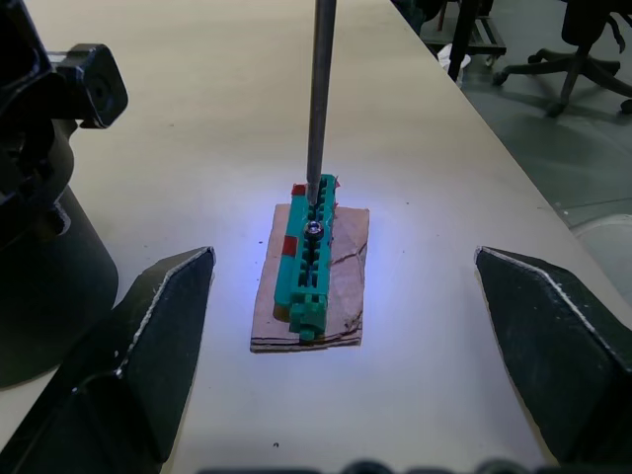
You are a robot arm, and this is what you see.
Checking: how far is the green block near <309, 256> from my camera right now? Answer: roughly 3.8 inches
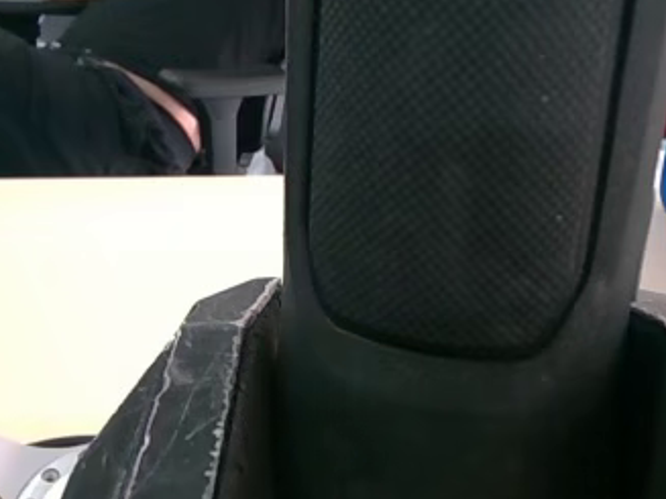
Checking: how far is the spot at pixel <420, 247> from my camera right now? Answer: roughly 2.5 inches
